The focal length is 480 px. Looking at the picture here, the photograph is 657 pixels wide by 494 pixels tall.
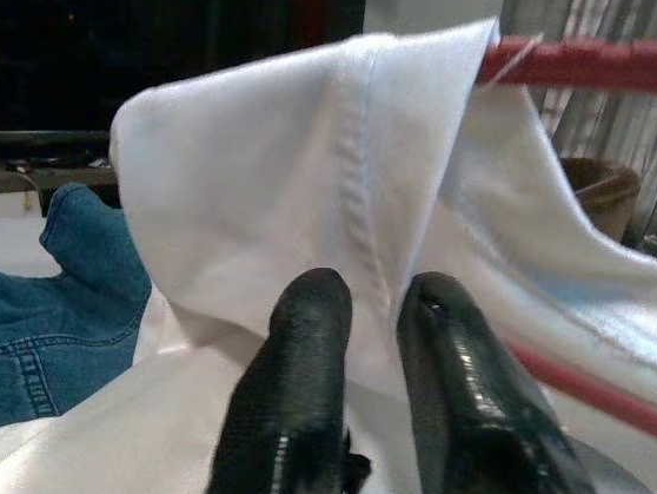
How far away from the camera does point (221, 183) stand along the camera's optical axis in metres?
0.121

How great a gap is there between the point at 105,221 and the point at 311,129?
30.6cm

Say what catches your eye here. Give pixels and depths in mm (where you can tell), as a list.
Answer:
- white cloth [306,179]: 105 mm
- red hanger bar [590,64]

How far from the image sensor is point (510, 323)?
0.104m

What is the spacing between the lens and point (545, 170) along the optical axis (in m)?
0.088

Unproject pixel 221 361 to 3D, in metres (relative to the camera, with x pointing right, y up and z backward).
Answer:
(-0.038, -0.041, -0.167)

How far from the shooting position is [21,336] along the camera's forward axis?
0.282 metres

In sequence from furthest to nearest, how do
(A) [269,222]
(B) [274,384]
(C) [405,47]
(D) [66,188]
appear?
1. (D) [66,188]
2. (A) [269,222]
3. (C) [405,47]
4. (B) [274,384]

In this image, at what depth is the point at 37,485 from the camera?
0.123 metres

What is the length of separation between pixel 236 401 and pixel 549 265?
70 mm

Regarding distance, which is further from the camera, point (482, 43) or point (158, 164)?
point (158, 164)

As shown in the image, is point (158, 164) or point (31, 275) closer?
point (158, 164)

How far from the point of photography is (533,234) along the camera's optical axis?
95mm

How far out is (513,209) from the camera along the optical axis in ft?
0.311

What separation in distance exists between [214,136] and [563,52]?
0.076 metres

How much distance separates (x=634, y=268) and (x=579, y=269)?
0.034 feet

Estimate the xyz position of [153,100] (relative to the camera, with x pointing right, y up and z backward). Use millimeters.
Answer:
(-44, 36, -120)

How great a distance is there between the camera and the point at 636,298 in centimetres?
9.8
